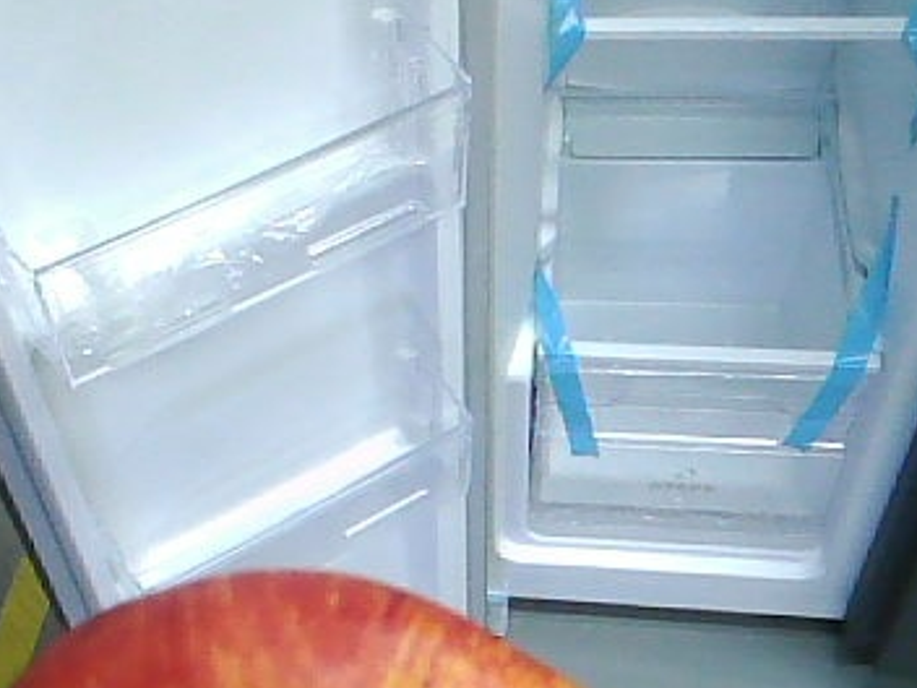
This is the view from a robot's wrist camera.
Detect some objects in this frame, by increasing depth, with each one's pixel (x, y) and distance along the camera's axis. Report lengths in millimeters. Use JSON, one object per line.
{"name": "blue tape strip", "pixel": [863, 332], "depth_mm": 1118}
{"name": "blue tape strip", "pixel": [564, 366], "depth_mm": 1145}

